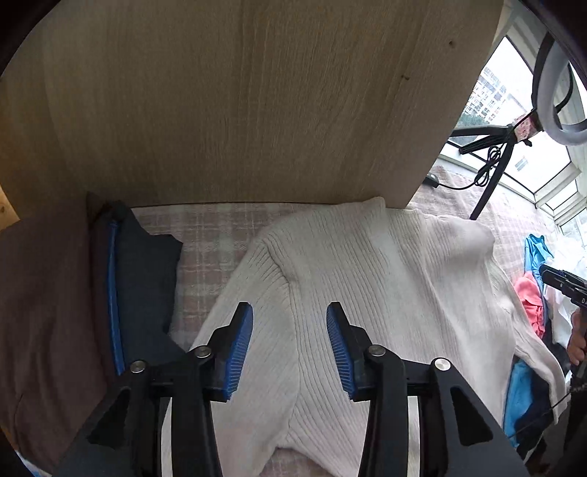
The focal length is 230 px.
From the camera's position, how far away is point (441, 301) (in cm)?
22.7

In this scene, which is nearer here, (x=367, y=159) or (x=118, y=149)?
(x=118, y=149)

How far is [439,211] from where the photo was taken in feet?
0.940

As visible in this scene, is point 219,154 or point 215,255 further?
point 215,255

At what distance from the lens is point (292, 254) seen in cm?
21.0

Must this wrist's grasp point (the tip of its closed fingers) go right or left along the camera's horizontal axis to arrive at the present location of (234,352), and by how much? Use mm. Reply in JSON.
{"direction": "left", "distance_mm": 23}

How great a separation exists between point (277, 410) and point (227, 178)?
192 mm

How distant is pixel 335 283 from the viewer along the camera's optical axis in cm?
20.8

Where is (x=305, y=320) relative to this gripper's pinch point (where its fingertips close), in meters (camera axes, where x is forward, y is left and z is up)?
(0.058, -0.012, -0.027)

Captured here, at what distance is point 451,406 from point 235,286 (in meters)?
0.176

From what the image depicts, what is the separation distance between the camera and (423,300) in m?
0.222

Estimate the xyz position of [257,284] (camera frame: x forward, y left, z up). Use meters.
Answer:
(0.193, 0.030, -0.031)

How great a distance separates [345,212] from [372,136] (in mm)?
86

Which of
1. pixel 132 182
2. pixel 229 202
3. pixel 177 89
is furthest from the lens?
pixel 229 202

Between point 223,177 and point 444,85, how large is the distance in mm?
188

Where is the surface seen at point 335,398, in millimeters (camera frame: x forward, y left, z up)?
(165, -38, -132)

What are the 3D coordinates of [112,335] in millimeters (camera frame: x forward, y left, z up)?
(116, 130, -63)

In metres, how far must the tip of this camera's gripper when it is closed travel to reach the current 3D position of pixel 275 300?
0.063

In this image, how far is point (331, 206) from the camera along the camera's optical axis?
8.31 inches

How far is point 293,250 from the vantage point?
8.31 inches

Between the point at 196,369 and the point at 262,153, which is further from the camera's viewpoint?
the point at 262,153

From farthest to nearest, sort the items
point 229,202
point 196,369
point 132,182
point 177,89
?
point 229,202 > point 132,182 > point 177,89 > point 196,369

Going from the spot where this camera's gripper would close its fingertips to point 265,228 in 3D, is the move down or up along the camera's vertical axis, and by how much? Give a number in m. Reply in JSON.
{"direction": "up", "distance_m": 0.054}

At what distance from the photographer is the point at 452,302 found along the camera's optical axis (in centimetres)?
23.0

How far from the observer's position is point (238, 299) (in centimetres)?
18.4

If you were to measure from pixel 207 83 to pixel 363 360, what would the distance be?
0.516 feet

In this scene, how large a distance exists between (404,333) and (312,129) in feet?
0.682
